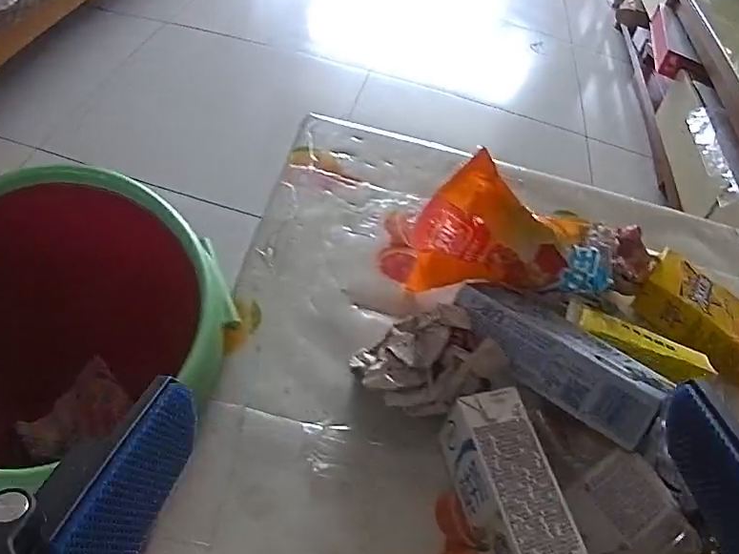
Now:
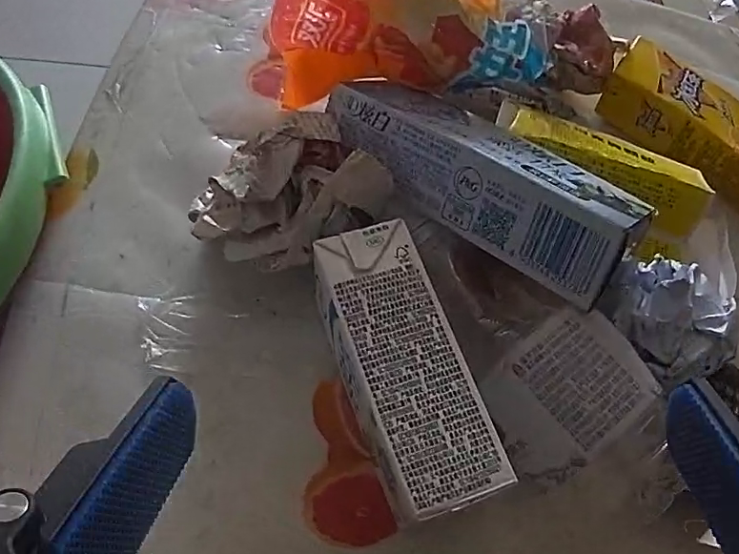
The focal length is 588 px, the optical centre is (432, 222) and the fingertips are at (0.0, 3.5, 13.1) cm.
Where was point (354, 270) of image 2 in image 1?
[486, 419]
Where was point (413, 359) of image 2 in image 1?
[524, 478]
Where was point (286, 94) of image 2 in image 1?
[411, 281]
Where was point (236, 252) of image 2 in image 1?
[393, 400]
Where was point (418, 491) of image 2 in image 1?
out of view
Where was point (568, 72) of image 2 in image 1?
[617, 280]
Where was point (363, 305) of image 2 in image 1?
[493, 442]
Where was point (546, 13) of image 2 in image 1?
[607, 236]
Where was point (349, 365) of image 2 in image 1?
[475, 481]
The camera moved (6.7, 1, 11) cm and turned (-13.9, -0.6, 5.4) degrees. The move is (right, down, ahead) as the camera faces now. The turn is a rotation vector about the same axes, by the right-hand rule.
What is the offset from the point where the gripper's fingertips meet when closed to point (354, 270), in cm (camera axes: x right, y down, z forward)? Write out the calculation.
Match in image 1: (486, 419)
Lens distortion: small
Corrected for the turn = (486, 419) rotated by (13.9, 0.6, -5.4) degrees = (500, 264)
Parallax in x = 500 - 354 = 146 px
Pixels from centre = 500 - 432 = 68 px
Depth = (focal length × move right - pixels from centre × move ahead) / parallax = (588 × 6.7 - 68 × 11) / 146 = (3939.6 - 748) / 146 = 3191.6 / 146 = 21.9 cm
Right of the camera = (x - centre x) × depth / focal length = (354 - 432) × 21.9 / 588 = -2.9 cm
Down from the camera = (y - centre y) × depth / focal length = (270 - 222) × 21.9 / 588 = 1.8 cm
Offset = (right, down, depth) - fingertips = (-2.9, 1.8, 21.9) - (0.0, 3.5, 13.1) = (-2.9, -1.7, 8.8) cm
Between the fingers? no
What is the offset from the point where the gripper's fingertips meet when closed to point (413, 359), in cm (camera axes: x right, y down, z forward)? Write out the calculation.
Match in image 1: (524, 478)
Lens distortion: too large to triangulate
Estimated depth ≈ 19.8 cm
Right of the camera = (x - centre x) × depth / focal length = (413 - 432) × 19.8 / 588 = -0.6 cm
Down from the camera = (y - centre y) × depth / focal length = (359 - 222) × 19.8 / 588 = 4.6 cm
Offset = (right, down, depth) - fingertips = (-0.6, 4.6, 19.8) - (0.0, 3.5, 13.1) = (-0.6, 1.1, 6.7) cm
Between the fingers? no
